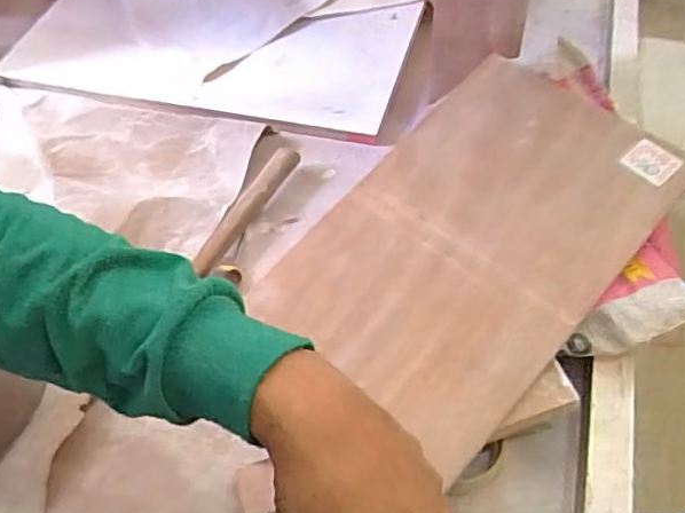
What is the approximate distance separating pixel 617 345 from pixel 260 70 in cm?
63.5

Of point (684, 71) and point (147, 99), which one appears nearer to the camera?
point (147, 99)

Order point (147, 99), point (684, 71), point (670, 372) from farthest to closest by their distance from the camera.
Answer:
1. point (684, 71)
2. point (670, 372)
3. point (147, 99)

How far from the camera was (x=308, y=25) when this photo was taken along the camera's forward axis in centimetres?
108.4

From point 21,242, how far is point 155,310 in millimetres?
78

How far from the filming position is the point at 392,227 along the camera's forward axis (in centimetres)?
67.0

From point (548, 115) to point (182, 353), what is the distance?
1.822 feet

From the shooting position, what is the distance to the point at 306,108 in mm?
949

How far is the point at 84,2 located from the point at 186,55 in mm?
231

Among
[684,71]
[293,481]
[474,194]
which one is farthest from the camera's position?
[684,71]

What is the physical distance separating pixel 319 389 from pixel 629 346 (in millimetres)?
409

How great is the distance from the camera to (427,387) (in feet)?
1.92

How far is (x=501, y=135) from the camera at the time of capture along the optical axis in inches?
28.60

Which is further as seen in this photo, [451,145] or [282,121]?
[282,121]

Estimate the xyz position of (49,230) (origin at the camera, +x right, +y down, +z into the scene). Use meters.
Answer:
(-0.148, -0.013, 0.344)

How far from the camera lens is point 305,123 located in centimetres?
93.3

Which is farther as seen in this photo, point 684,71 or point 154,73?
point 684,71

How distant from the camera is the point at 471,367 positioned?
0.59 m

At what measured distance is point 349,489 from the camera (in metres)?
0.30

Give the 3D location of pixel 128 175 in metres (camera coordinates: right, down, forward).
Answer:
(-0.269, -0.102, 0.858)

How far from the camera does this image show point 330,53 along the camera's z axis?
3.439ft

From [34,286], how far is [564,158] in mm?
549

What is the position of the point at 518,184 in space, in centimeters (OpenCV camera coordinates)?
(17.7, -7.2, 69.3)
